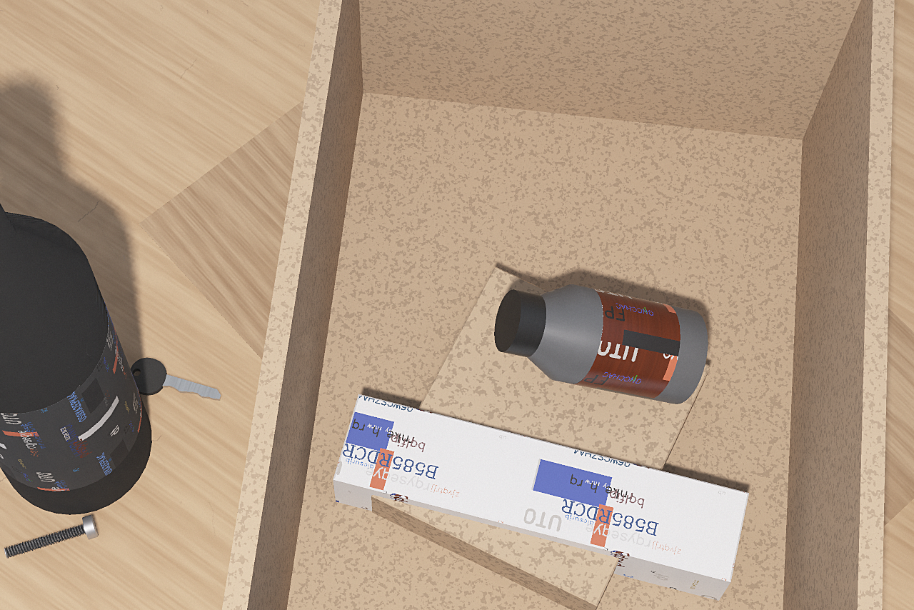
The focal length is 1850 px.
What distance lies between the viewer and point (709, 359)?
37.67 inches

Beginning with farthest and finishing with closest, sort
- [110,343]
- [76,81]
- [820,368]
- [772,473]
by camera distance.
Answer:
[76,81] → [772,473] → [820,368] → [110,343]

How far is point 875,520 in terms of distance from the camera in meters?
0.75

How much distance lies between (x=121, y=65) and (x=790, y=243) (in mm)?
376

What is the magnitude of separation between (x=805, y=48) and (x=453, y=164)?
198 mm

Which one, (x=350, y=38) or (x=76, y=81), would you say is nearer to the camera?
(x=350, y=38)

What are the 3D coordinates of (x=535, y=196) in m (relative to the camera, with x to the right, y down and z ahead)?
(0.042, -0.058, 0.991)

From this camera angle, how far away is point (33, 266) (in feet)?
2.38

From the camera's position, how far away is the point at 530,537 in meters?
0.89

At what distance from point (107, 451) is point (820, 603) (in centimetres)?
33.2

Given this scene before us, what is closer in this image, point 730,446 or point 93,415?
point 93,415

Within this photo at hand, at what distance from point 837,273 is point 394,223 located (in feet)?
0.80

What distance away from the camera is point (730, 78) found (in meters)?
0.96

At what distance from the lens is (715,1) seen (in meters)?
0.89

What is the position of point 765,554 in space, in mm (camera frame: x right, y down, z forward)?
(152, 123, 917)

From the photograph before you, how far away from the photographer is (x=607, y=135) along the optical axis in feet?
3.30

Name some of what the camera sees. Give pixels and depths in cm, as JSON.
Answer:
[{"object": "bottle", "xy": [606, 341], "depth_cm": 86.2}, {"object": "key", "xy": [161, 379], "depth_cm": 94.5}]

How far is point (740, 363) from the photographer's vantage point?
0.96m
